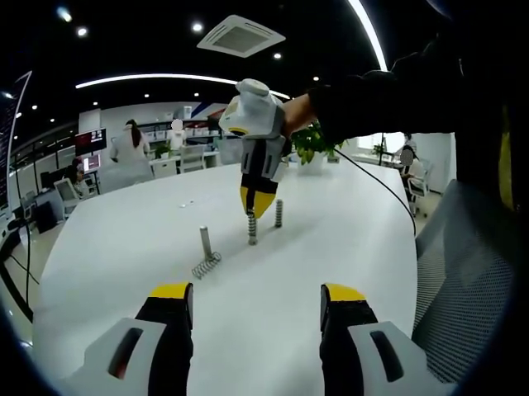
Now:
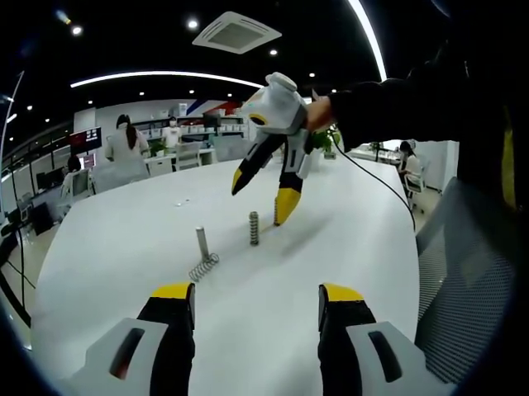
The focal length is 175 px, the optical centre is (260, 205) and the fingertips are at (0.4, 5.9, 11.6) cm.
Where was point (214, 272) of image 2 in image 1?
[216, 271]
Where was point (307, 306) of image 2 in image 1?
[307, 304]
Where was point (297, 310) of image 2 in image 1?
[297, 308]
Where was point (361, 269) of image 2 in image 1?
[362, 269]
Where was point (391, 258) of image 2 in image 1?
[391, 259]
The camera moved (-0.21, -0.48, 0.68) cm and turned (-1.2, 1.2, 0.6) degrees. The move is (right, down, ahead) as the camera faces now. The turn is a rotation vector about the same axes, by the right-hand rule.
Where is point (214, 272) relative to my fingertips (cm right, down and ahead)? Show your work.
Same point in image 1: (216, 271)
Lens distortion: small
With the camera's turn undone = (216, 271) rotated by (1.2, -1.2, -0.6) degrees = (213, 268)
Shift in y = 268 - 272 = -4 px, too small to triangulate
Depth by eye ≈ 22.5 cm
Right of the camera ≈ -6.3 cm
Down from the camera ≈ 9.4 cm
Offset = (right, down, depth) - fingertips = (-6.3, 9.4, 22.5) - (0.4, 5.9, 11.6) = (-6.7, 3.5, 10.9) cm
Is that point where the fingertips would close? no
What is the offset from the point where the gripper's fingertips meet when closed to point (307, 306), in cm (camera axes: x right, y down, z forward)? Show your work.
Same point in image 1: (307, 304)
Lens distortion: too large to triangulate
Depth by eye ≈ 16.9 cm
Right of the camera ≈ 5.3 cm
Down from the camera ≈ 11.5 cm
Offset = (right, down, depth) - fingertips = (5.3, 11.5, 16.9) - (0.4, 5.9, 11.6) = (4.9, 5.6, 5.3) cm
Is that point where the fingertips would close? no
